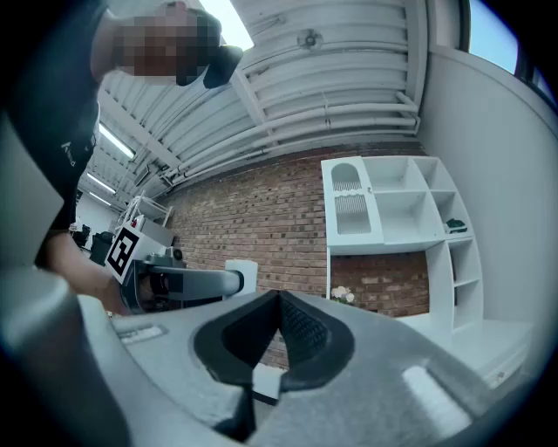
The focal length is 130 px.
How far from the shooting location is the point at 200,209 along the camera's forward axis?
1.874 metres

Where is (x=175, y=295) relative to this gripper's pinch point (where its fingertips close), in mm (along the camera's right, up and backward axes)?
(-107, -26, -5)

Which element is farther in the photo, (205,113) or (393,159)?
(205,113)

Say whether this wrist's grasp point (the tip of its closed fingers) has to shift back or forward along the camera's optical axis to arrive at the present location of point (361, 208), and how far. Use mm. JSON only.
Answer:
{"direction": "forward", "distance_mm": 603}

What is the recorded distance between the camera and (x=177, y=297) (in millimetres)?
112

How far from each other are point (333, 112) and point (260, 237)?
1.487 m

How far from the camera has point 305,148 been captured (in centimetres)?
161.9

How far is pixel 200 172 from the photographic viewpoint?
2.036m

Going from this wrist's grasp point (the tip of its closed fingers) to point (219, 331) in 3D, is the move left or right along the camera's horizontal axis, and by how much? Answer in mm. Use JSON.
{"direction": "left", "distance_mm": 19}

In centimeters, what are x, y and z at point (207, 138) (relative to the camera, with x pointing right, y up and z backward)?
(-128.7, 149.5, -192.5)

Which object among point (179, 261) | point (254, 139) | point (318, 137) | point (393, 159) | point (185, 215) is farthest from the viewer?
point (185, 215)

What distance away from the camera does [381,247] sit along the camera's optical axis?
0.642 meters

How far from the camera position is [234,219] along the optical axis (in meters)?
1.502

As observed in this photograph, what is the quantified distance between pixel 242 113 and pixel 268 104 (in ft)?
1.372

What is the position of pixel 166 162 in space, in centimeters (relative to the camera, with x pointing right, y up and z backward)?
(-251.6, 133.1, -223.1)

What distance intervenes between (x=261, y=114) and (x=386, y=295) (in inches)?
88.03

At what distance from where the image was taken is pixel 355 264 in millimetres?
872

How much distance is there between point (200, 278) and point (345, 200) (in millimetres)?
835

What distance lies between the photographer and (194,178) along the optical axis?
8.086ft

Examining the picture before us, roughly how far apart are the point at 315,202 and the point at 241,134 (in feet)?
4.167

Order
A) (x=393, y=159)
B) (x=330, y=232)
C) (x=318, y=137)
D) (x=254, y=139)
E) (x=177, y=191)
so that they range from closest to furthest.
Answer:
(x=330, y=232) → (x=393, y=159) → (x=318, y=137) → (x=254, y=139) → (x=177, y=191)

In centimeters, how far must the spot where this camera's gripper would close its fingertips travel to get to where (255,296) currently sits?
1.7

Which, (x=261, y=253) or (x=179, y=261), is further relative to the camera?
(x=261, y=253)

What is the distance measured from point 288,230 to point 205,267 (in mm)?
1053

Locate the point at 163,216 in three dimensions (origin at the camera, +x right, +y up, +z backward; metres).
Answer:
(-2.546, 0.151, -2.335)

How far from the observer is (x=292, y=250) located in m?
1.104
